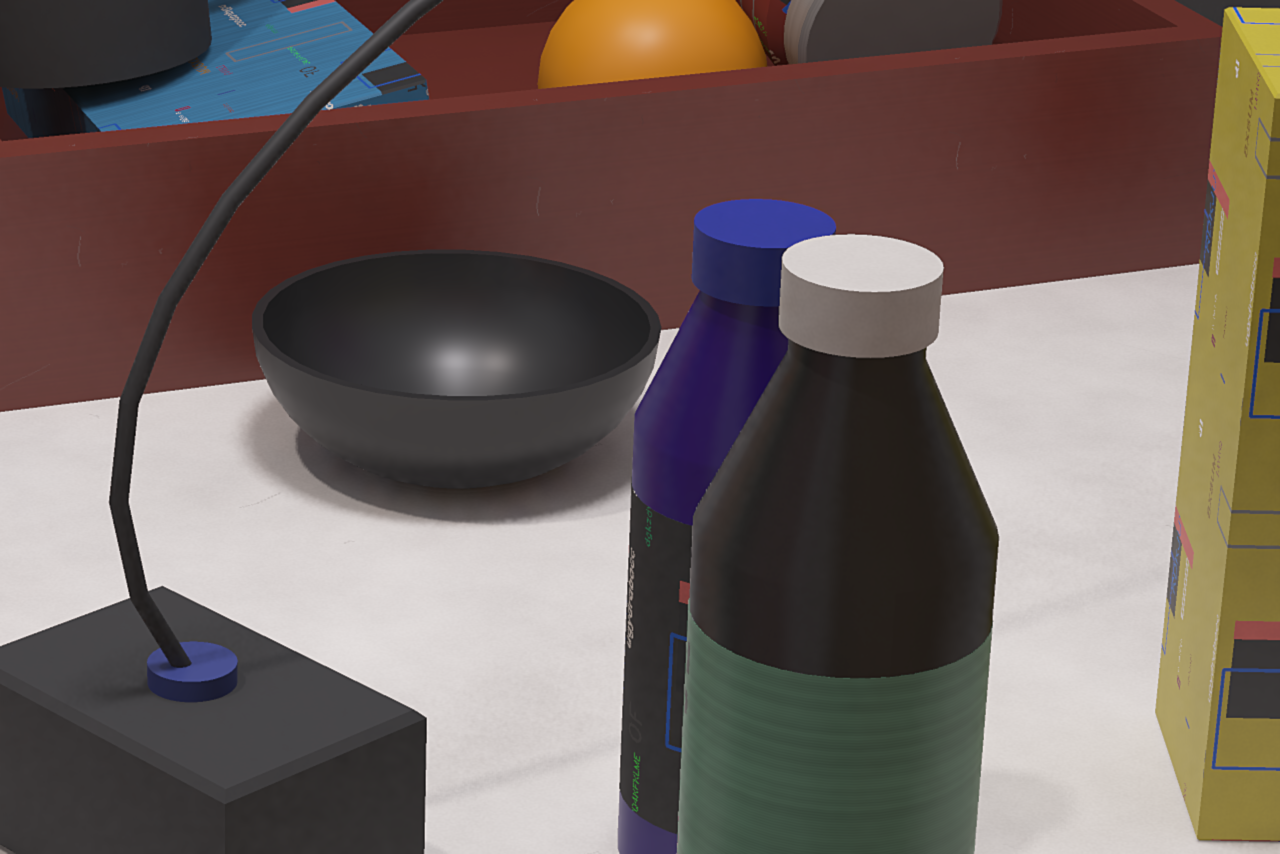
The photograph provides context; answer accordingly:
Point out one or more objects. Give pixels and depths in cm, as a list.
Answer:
- bottle [841,585]: 73.6 cm

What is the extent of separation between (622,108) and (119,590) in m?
0.235

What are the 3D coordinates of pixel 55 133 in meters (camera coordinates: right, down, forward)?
(-0.187, -0.094, 1.273)

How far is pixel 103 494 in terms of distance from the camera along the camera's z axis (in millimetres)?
1064

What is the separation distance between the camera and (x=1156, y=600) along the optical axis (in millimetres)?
1028

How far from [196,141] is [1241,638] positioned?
359mm

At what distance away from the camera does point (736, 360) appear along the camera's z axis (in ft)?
2.743

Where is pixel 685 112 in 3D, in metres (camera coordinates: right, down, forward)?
(0.013, -0.092, 1.164)

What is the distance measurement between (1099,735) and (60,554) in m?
0.273

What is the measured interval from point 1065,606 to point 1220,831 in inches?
4.92

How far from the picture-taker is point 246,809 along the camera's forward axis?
2.712 feet

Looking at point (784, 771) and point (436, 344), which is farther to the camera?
point (436, 344)

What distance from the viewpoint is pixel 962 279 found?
1.225 m

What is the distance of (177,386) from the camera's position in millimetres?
1132

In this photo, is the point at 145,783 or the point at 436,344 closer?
the point at 145,783

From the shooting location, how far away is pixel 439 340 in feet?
3.715

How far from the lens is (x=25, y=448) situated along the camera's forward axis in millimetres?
1091
